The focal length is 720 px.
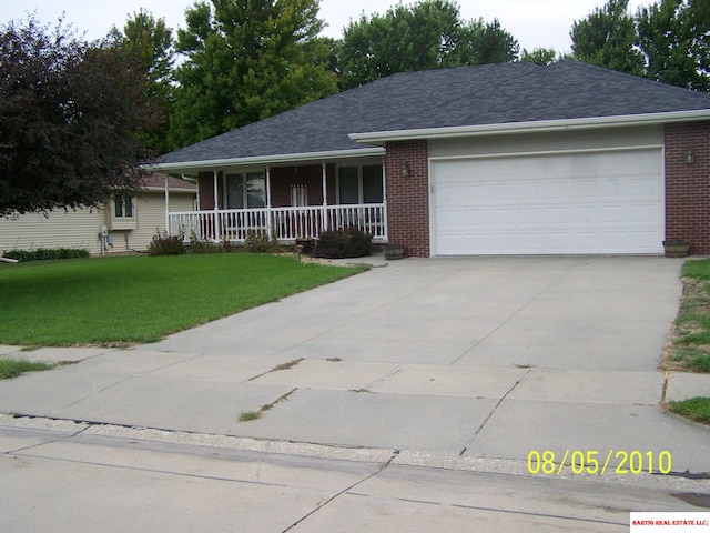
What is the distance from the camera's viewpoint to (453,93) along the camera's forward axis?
2178 centimetres

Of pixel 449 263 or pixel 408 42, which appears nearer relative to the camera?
pixel 449 263

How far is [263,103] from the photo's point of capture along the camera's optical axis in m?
36.6

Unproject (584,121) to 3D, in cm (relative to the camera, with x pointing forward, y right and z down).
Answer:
(1590, 506, -320)

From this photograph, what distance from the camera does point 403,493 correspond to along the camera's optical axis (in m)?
5.00

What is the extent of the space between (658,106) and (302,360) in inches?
439

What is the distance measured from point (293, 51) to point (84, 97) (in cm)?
2614

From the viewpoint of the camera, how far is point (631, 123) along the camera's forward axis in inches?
617

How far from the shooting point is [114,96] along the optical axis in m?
13.8

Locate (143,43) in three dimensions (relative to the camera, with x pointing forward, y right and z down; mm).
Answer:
(40438, -11868, -12491)

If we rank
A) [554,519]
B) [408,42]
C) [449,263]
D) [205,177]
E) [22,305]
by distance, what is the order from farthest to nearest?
[408,42], [205,177], [449,263], [22,305], [554,519]

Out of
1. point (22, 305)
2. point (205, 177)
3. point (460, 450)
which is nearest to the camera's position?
point (460, 450)

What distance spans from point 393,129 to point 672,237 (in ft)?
22.6

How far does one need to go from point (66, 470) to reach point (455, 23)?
50306 mm

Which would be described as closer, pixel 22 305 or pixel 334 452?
pixel 334 452

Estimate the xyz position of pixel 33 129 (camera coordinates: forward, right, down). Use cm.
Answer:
(1248, -556, -237)

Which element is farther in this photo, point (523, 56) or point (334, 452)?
point (523, 56)

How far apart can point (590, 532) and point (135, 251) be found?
1181 inches

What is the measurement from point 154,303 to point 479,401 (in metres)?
7.82

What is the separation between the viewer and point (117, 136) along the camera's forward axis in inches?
556

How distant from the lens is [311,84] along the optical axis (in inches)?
1602

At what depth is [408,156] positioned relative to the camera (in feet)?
58.6

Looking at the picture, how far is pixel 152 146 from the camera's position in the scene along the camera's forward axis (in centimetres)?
4056
